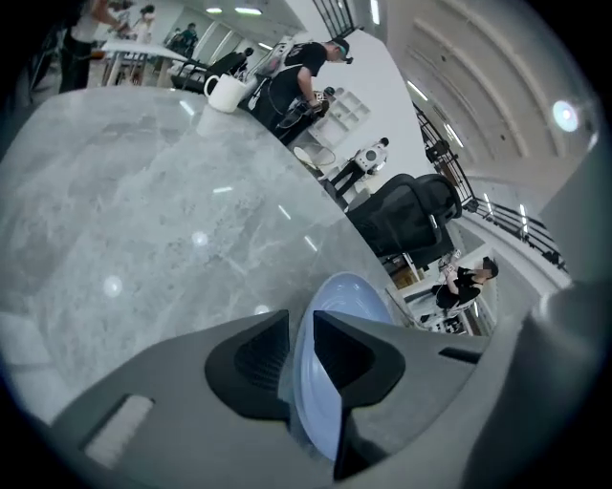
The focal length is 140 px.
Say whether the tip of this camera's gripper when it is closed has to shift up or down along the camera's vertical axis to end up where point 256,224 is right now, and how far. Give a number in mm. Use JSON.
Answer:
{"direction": "up", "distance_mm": 73}

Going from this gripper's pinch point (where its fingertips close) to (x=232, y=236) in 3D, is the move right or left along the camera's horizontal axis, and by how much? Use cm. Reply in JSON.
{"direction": "left", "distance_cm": 8.7}

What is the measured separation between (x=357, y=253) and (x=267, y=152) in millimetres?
355

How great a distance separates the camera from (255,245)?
164mm

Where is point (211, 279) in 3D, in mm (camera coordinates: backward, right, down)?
(-110, -81, 35)

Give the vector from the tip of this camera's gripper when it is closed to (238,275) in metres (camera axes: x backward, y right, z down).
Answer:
(-0.020, -0.072, -0.018)

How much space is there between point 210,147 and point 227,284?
0.753 ft

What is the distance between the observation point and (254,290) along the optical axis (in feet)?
0.438

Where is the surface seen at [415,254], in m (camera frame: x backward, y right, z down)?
(-1.268, 1.149, 0.155)

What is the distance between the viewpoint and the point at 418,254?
125.4 centimetres

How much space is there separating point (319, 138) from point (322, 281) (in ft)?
11.375

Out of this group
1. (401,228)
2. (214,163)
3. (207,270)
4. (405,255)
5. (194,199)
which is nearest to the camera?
(207,270)

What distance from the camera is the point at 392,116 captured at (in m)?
2.164

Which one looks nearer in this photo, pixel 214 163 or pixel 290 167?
pixel 214 163

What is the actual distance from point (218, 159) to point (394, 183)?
610 mm

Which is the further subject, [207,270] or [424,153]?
[424,153]

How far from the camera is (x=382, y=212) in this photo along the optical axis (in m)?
0.620

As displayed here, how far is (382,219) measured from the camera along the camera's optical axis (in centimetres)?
64.7

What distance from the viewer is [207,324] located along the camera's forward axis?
8.9 centimetres

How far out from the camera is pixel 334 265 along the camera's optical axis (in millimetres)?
261

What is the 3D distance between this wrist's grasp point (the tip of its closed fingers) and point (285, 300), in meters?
0.053

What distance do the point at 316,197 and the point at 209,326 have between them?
1.191 ft

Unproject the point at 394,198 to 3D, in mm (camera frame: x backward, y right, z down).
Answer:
(-551, 390, -180)

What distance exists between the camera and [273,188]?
257 millimetres

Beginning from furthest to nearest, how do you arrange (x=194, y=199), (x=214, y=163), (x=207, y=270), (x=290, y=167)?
(x=290, y=167), (x=214, y=163), (x=194, y=199), (x=207, y=270)

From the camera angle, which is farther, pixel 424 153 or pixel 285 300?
pixel 424 153

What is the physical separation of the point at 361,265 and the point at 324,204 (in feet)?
0.625
